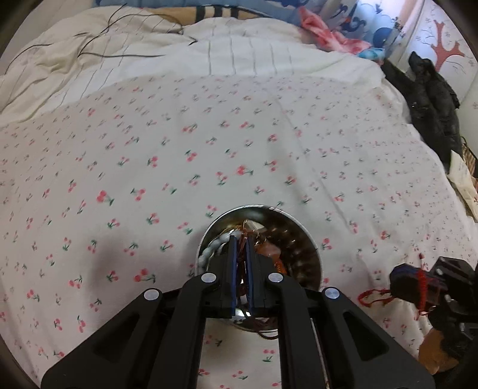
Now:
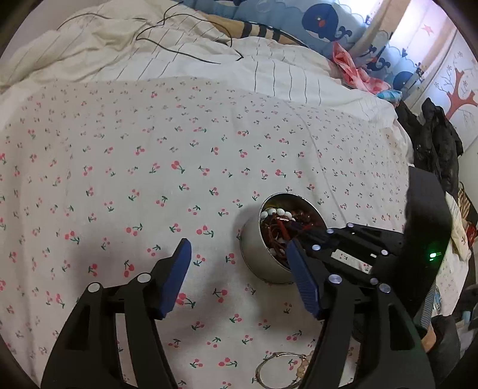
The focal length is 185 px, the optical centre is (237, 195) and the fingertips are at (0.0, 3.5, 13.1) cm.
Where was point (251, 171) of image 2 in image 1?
[202, 178]
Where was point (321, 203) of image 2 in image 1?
[308, 202]
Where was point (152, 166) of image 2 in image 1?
[80, 205]
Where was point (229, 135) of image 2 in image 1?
[172, 135]
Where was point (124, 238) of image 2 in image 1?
[71, 293]
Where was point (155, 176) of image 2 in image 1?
[81, 216]
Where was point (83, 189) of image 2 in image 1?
[29, 244]
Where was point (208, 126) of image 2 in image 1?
[144, 132]
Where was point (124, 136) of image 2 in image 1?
[58, 173]
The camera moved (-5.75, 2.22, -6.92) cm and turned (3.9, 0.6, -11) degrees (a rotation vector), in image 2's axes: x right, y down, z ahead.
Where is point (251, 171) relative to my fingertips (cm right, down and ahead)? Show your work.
In image 1: (202, 178)
Lens distortion: small
With the camera's turn undone = (202, 178) rotated by (-3.9, -0.6, 11) degrees = (203, 184)
Parallax in x = 203 − 251 = -48 px
Pixels from centre = 203 − 237 = -34 px
Depth = (focal length × move right − pixels from centre × move ahead) ÷ parallax = (185 × (-5.75) − (-34) × (-6.92)) ÷ (-48) = (-1063.75 − 235.28) ÷ (-48) = -1299.03 ÷ (-48) = 27.1 cm
Right of the camera = (x − centre x) × depth ÷ focal length = (251 − 237) × 27.1 ÷ 185 = 2.1 cm
Down from the camera = (y − centre y) × depth ÷ focal length = (171 − 195) × 27.1 ÷ 185 = -3.5 cm
Offset = (right, down, depth) − fingertips = (2.1, -3.5, 27.1) − (0.0, 3.5, 13.1) = (2.1, -7.0, 14.0) cm
Between the fingers? no
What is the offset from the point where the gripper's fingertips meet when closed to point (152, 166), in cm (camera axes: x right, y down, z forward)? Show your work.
In image 1: (80, 205)
Lens distortion: too large to triangulate
Depth by eye ≈ 20.6 cm
Right of the camera ≈ -10.3 cm
Down from the camera ≈ -3.5 cm
Offset = (right, down, depth) − fingertips = (-10.3, -3.5, 20.6) − (0.0, 3.5, 13.1) = (-10.3, -7.0, 7.5) cm
Between the fingers? no
